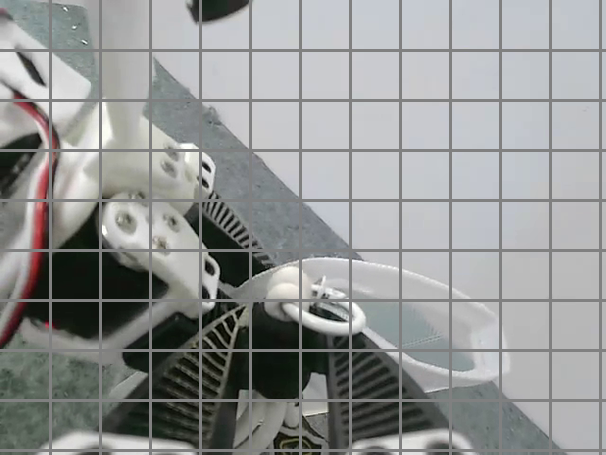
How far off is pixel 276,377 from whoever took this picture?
~12.1 cm.
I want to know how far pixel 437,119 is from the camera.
~49.8 cm.
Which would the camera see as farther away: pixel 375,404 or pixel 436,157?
Pixel 436,157.
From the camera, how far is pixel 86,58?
~59.8 cm.
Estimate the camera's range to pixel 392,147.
~53.6 cm.
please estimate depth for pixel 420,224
~54.1 cm.
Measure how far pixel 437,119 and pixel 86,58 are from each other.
~48.5 cm.
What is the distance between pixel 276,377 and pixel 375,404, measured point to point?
~4.1 cm.
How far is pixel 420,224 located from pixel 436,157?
~8.5 cm.
